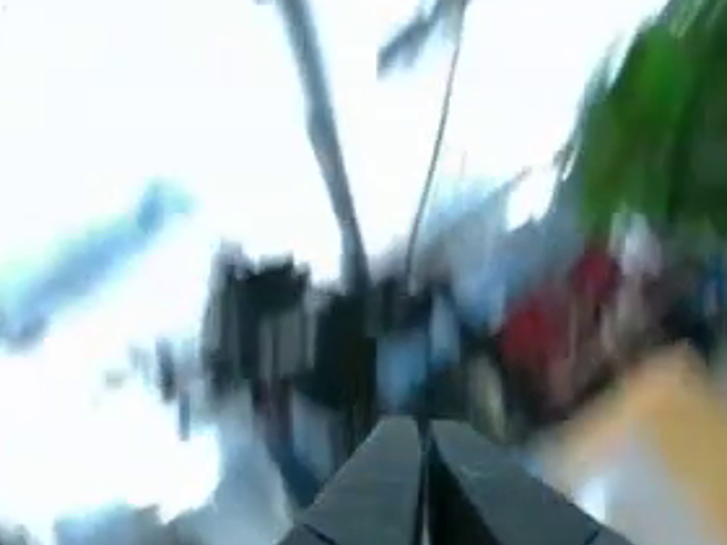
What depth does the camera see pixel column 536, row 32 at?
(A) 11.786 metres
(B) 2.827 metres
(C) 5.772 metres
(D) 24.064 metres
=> (B) 2.827 metres
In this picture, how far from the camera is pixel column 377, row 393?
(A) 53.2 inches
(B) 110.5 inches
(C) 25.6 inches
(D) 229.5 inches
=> (C) 25.6 inches
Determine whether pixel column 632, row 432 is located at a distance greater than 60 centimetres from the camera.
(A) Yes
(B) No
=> (B) No
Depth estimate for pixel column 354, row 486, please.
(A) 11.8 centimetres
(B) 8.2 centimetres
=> (B) 8.2 centimetres
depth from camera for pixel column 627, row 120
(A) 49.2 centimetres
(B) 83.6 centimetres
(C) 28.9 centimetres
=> (A) 49.2 centimetres
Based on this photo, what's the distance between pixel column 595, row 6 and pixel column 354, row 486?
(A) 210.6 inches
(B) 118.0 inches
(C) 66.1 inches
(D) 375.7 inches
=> (B) 118.0 inches
